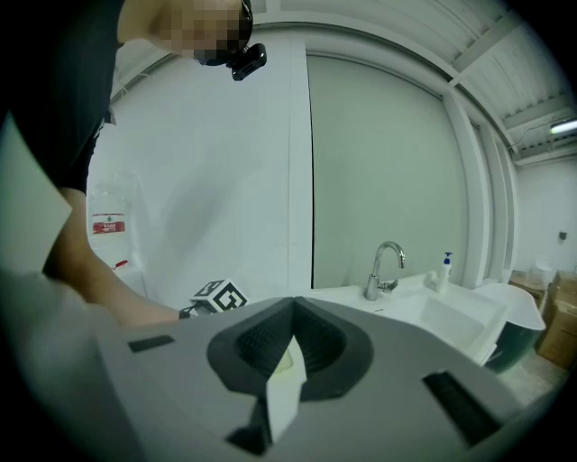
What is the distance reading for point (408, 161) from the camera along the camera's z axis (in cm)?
70.0

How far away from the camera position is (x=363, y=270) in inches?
28.03

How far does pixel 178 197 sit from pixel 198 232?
216 millimetres

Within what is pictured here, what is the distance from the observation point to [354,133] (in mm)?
692

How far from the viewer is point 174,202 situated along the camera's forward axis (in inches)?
21.59

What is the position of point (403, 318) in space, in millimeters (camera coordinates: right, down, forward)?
(513, 406, 446)

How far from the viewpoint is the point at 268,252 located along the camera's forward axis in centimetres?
55.5

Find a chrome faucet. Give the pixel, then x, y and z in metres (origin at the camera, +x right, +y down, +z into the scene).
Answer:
[371,287], at (0.344, 0.245, 0.502)

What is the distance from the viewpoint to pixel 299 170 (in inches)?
21.21

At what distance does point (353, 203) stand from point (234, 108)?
800mm

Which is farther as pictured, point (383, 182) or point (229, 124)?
point (383, 182)

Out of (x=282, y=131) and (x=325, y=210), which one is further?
(x=325, y=210)

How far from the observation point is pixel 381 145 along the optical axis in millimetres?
695

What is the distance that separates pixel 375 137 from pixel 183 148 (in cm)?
112.0

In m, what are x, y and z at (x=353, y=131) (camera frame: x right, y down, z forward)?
(0.392, -0.606, 0.692)

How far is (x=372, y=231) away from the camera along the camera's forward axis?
706mm

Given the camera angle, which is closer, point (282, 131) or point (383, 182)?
point (282, 131)

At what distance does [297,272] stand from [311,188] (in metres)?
0.35
